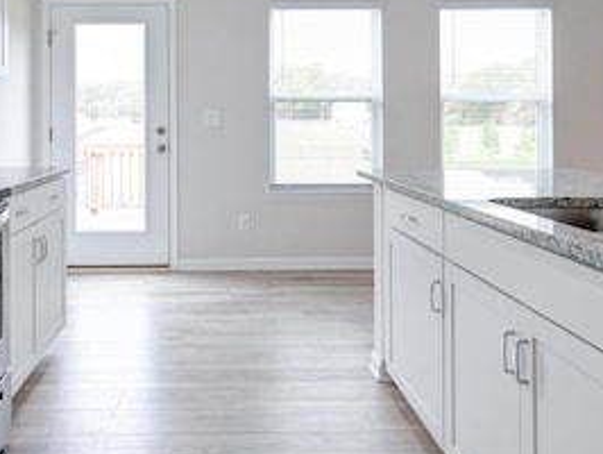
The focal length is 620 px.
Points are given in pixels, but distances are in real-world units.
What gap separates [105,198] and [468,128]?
112 inches

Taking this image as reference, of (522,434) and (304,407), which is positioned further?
(304,407)

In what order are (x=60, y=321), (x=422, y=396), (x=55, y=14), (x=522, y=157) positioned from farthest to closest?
(x=522, y=157), (x=55, y=14), (x=60, y=321), (x=422, y=396)

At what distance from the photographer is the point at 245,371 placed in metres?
2.91

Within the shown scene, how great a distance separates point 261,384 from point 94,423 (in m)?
0.72

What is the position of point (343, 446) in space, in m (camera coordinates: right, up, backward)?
(0.12, -0.72, -2.33)

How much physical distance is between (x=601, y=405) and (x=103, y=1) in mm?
4183

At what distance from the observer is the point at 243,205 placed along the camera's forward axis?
15.6 feet

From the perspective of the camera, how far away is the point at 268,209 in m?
4.79

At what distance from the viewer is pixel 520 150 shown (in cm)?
508

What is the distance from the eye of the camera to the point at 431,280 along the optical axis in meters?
2.13

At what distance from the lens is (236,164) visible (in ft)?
15.4

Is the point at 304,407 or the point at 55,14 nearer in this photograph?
the point at 304,407

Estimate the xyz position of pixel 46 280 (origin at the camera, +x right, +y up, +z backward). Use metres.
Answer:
(-1.12, -0.22, -2.67)

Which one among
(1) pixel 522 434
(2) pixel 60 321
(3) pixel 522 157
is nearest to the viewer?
(1) pixel 522 434

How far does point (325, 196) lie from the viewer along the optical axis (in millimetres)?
4834

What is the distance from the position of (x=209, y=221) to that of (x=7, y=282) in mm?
2606

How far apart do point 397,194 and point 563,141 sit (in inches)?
122

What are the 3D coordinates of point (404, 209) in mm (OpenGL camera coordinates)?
(367, 83, -2393)

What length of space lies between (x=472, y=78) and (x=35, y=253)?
144 inches

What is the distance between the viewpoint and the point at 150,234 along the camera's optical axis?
4.68m

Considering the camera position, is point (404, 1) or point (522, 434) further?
point (404, 1)

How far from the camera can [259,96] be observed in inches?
182
